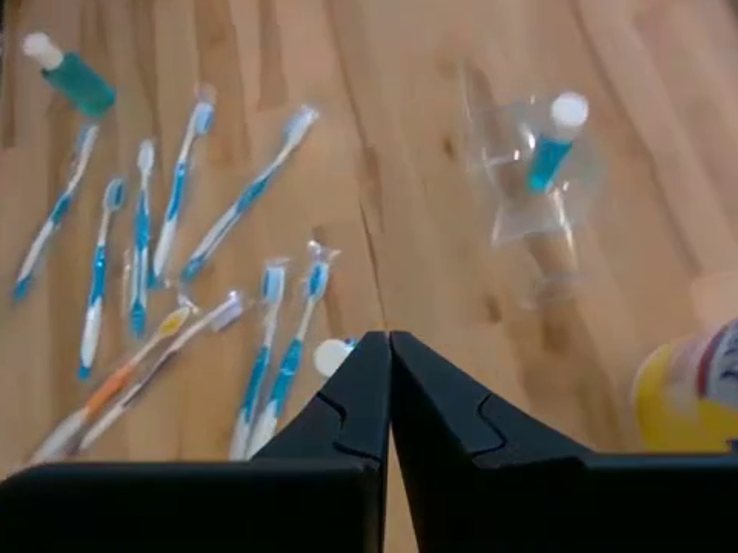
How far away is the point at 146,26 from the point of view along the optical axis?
0.517 metres

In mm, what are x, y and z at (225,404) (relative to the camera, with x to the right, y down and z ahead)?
(-115, 102, 394)

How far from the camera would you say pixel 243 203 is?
43.6cm

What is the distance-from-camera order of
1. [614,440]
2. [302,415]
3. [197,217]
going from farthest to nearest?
[197,217] → [614,440] → [302,415]

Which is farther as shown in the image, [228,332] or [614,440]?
[228,332]

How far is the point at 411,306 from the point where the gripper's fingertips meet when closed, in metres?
0.288

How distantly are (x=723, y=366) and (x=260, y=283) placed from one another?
1.033 feet

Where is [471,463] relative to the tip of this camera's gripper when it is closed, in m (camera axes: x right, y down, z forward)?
(0.006, 0.005, -0.050)

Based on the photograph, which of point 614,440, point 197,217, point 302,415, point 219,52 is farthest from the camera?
point 219,52

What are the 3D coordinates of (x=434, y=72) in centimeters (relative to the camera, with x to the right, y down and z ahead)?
(5.9, -18.4, 45.2)

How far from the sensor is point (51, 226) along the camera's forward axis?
45.7 centimetres

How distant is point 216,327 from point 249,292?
4.0cm

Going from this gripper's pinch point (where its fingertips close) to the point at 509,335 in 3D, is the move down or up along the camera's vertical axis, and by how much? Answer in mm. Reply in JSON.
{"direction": "down", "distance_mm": 27}

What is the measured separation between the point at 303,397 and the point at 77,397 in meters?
0.197

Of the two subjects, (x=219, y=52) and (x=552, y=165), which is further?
(x=219, y=52)

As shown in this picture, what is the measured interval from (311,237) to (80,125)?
28.0 cm

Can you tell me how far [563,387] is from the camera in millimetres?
365

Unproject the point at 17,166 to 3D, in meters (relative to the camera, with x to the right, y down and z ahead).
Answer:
(-0.358, -0.112, 0.489)

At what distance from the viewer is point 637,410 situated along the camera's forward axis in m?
0.336

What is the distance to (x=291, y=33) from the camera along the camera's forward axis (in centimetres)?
48.8

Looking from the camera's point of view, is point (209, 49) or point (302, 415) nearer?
point (302, 415)

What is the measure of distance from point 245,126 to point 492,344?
0.974 feet

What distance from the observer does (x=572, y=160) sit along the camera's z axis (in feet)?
1.345

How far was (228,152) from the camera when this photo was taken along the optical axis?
1.506ft

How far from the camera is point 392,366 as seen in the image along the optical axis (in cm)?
8.9

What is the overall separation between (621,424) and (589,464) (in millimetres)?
364

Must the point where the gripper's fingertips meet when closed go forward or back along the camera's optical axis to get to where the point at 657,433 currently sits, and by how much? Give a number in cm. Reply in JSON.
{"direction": "forward", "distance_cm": 19.8}
